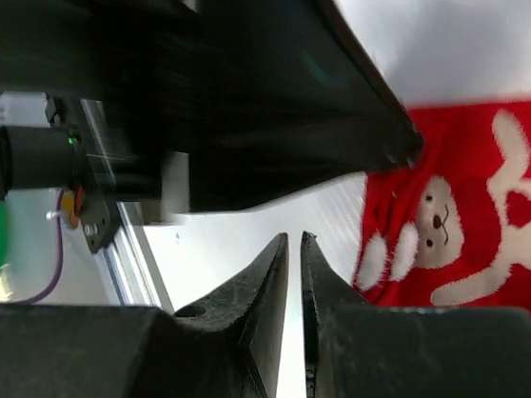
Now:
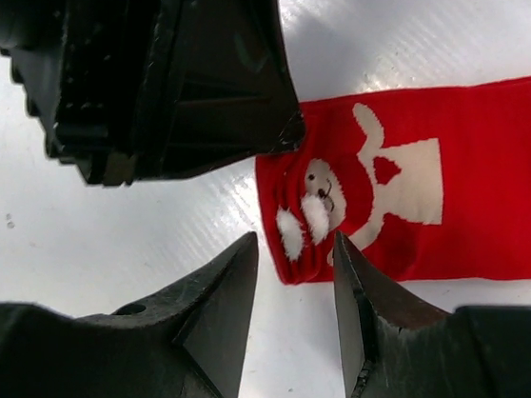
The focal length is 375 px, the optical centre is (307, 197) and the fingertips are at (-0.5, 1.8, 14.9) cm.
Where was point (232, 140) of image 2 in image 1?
[323, 161]
